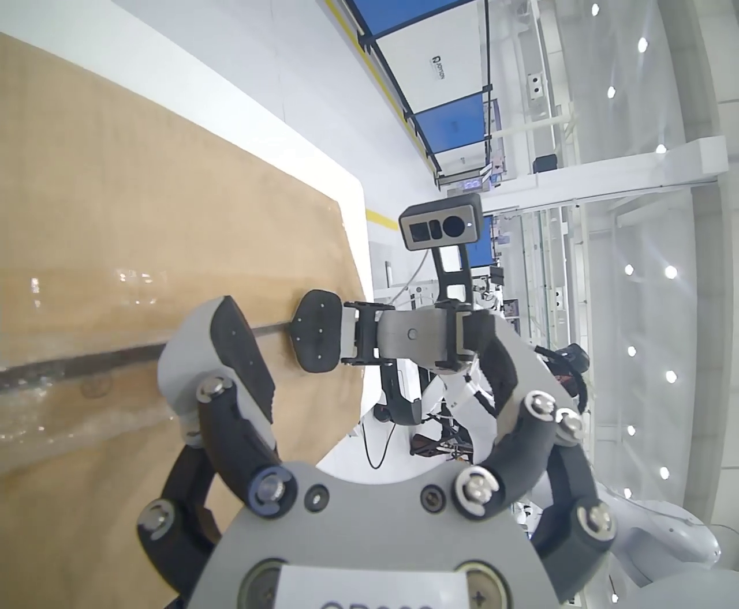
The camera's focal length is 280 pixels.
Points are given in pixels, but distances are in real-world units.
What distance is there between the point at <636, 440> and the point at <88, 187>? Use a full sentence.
Between the point at <636, 440> and the point at <88, 187>, the distance is 760 cm.
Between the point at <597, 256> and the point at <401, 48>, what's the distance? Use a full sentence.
A straight line from the point at <597, 256> to the point at <401, 48> would be 520 cm long.
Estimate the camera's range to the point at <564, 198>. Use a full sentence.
Relative to the camera, the point at <564, 198> sits at a depth of 466 cm.
